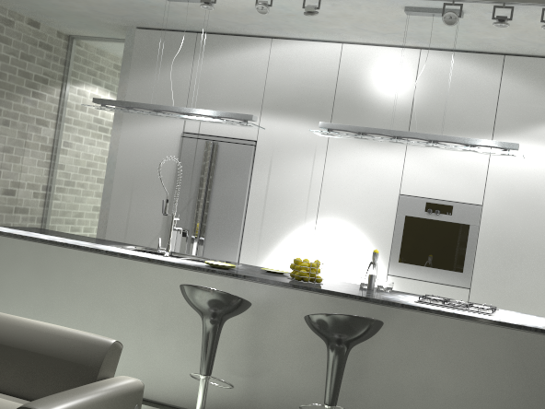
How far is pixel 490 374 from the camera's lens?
4874mm

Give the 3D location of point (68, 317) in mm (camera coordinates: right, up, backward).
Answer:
(-1466, -811, -5855)

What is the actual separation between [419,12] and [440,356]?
2424 mm

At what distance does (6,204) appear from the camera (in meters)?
8.37

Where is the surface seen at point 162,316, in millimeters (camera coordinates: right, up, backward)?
(-757, -769, -5608)

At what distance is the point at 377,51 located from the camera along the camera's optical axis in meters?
7.15

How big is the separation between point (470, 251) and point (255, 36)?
2.78 m

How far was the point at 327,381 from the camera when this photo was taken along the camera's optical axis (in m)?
4.70

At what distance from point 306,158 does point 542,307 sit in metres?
2.36

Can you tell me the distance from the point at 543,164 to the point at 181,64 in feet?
11.2

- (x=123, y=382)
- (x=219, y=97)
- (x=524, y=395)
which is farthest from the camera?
(x=219, y=97)

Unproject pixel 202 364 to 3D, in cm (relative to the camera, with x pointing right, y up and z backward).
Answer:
(-43, -98, -500)

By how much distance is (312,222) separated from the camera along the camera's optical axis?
7.27 meters

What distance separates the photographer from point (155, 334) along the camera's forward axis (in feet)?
18.4

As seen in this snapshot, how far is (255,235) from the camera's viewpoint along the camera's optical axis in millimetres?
7442

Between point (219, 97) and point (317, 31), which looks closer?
point (317, 31)

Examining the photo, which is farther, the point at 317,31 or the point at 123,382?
the point at 317,31

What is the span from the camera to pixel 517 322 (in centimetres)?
492

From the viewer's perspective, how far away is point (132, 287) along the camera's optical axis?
5699mm

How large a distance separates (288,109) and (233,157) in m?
0.68

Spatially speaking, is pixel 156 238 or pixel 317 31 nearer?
pixel 317 31

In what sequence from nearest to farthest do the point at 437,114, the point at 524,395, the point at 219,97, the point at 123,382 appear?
1. the point at 123,382
2. the point at 524,395
3. the point at 437,114
4. the point at 219,97

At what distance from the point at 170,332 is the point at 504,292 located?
111 inches
